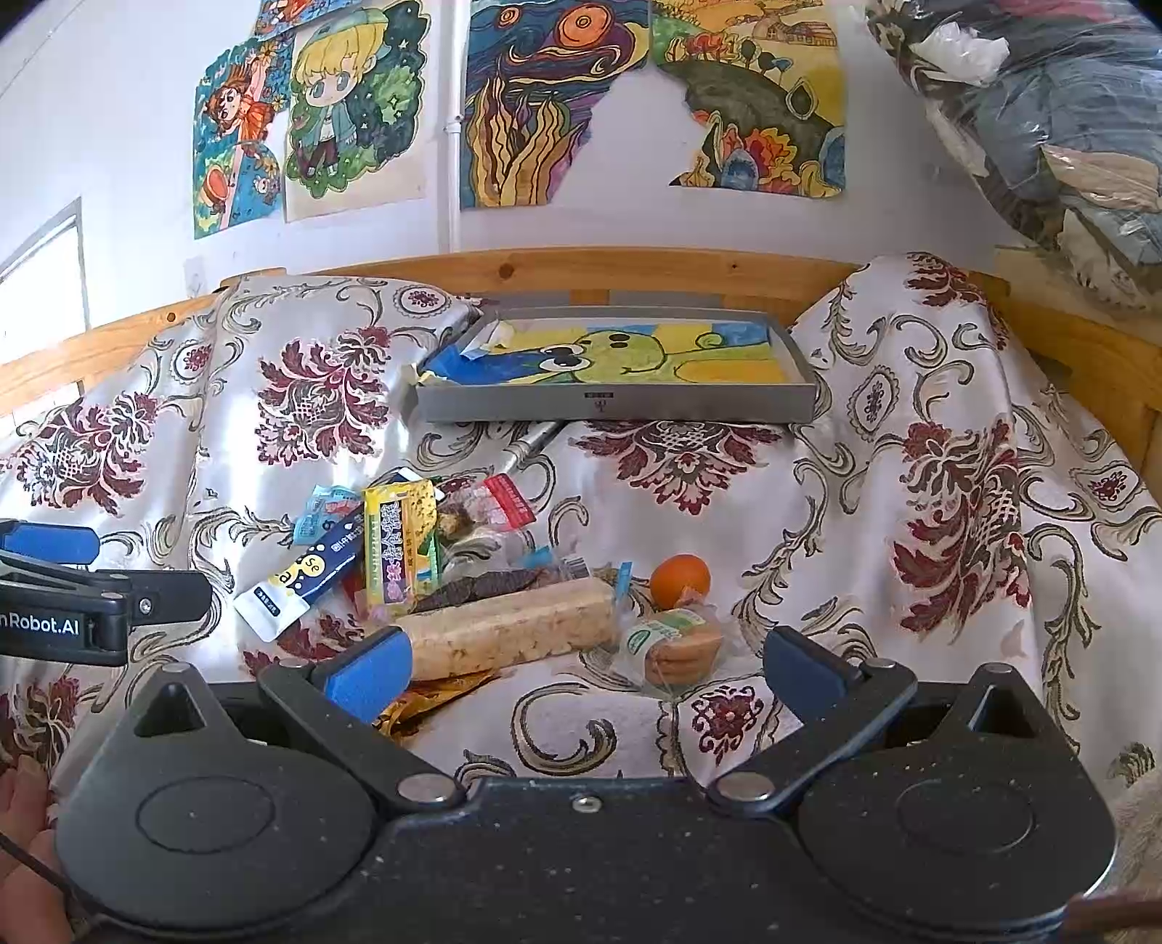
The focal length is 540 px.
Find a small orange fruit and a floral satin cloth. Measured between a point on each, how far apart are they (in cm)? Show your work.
Small orange fruit: at (680, 575), depth ≈ 31.9 cm
Floral satin cloth: at (950, 519), depth ≈ 28.6 cm
Difference in the image plane ≈ 17.5 cm
Depth difference = 31.9 - 28.6 = 3.3 cm
Straight-line distance = sqrt(difference in the image plane^2 + depth difference^2) = sqrt(17.5^2 + 3.3^2) = 17.8 cm
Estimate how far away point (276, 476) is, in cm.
41.2
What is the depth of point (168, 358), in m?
0.450
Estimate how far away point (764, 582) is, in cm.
33.6
